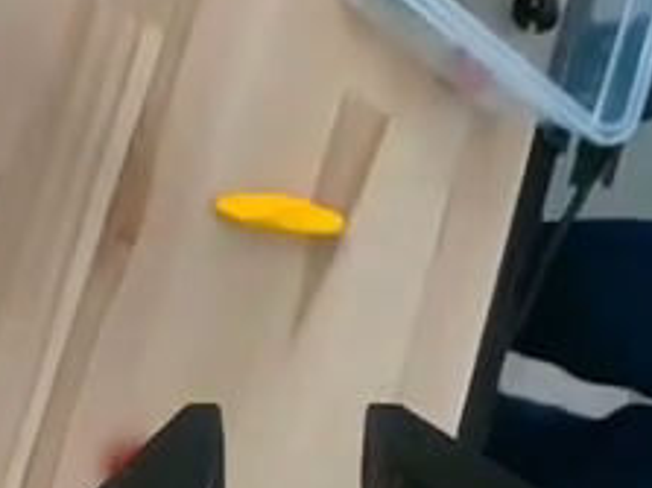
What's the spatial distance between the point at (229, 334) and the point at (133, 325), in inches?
around 1.9 inches
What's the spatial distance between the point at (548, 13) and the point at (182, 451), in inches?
around 18.2 inches
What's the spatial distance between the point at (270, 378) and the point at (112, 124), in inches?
around 5.2 inches
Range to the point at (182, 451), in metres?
around 0.089 metres
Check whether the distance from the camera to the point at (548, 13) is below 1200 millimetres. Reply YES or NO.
YES
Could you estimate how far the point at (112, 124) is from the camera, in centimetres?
around 36.2 centimetres
